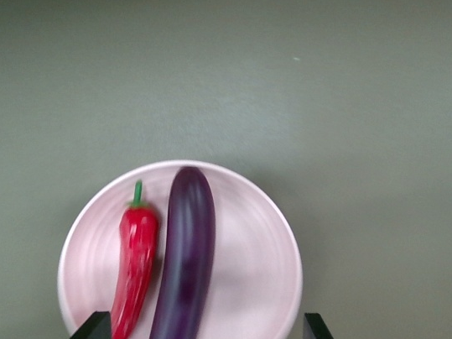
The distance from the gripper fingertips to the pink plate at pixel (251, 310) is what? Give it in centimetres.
13.7
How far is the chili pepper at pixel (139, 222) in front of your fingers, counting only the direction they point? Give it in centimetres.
9.8
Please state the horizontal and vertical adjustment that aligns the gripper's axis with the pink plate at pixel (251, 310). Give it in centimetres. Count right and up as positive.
3.1, -5.1
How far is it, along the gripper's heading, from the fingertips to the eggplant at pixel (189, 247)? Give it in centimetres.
8.4
